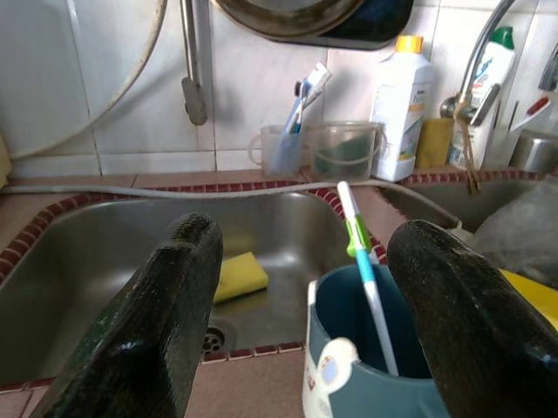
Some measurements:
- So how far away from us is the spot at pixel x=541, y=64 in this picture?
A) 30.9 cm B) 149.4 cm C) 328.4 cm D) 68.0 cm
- D)
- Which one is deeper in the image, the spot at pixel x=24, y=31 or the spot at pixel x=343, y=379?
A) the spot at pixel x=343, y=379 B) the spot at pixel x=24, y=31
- B)
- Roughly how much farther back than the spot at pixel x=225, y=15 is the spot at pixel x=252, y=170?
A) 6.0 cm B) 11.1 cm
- B)
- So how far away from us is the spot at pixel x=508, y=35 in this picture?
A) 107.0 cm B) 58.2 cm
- B)
